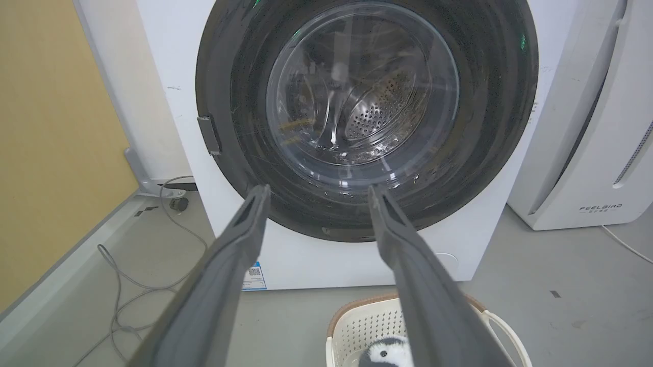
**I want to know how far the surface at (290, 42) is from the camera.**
Roughly 351 mm.

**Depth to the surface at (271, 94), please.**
Roughly 395 mm.

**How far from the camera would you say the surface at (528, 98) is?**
Roughly 341 mm.

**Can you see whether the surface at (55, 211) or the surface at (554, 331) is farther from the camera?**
The surface at (55, 211).

